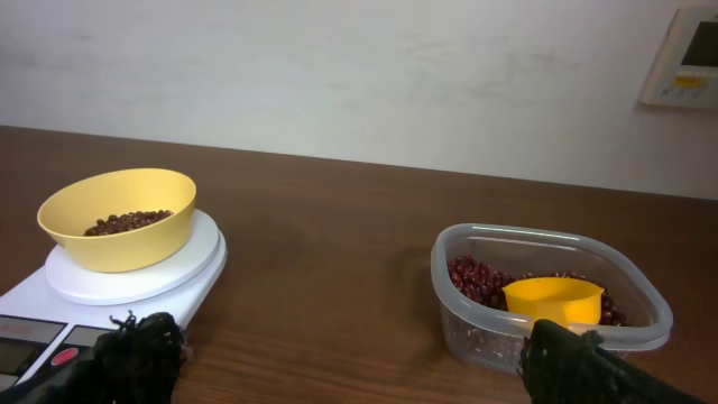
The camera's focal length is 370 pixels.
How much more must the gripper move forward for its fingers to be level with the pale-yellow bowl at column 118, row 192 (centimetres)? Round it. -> Estimated 26 cm.
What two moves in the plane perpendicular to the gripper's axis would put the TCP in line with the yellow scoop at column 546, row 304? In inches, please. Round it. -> Aligning the claw with the yellow scoop at column 546, row 304 in the gripper's own frame takes 5 in to the right and 4 in down.
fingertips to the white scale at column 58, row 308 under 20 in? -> Yes
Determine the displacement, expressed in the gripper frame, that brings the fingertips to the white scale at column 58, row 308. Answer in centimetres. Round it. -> The TCP reaches the white scale at column 58, row 308 after a tool-frame translation of 24 cm to the left, 13 cm down and 15 cm forward.
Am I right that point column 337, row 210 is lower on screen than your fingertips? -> No.
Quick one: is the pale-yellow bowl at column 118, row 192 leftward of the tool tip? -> Yes
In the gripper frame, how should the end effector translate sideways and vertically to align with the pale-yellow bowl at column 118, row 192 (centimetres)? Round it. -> It's 24 cm to the left and 7 cm down in the gripper's frame.
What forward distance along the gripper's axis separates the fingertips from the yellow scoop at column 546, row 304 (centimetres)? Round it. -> 12 cm.
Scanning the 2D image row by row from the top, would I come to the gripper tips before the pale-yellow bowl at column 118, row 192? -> No.
